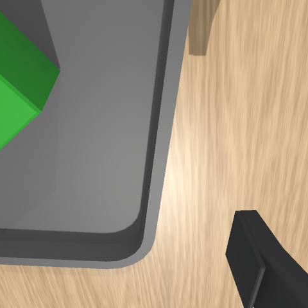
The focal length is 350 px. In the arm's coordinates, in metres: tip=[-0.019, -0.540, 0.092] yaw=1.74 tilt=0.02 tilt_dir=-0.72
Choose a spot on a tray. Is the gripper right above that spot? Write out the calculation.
Tray: pixel (76, 146)
Spot straight below the gripper: (97, 139)
Error right in the image ~ -0.011 m
Error up in the image ~ -0.004 m
Image right, in the arm's axes = (cos(yaw), sin(yaw)) = (cos(1.74), sin(1.74)) = (-0.168, 0.986)
Image up, in the arm's axes = (-sin(yaw), cos(yaw)) = (-0.986, -0.168)
Move = error right * image right + error up * image up = -0.011 * (-0.168, 0.986) + (-0.004) * (-0.986, -0.168) = (0.006, -0.010) m
New position = tip + move = (-0.019, -0.540) + (0.006, -0.010) = (-0.013, -0.550) m
Length of the move = sqrt(0.006**2 + (-0.010)**2) = 0.012 m
Lined up (within 0.02 m)? 0.012 < 0.02, so yes
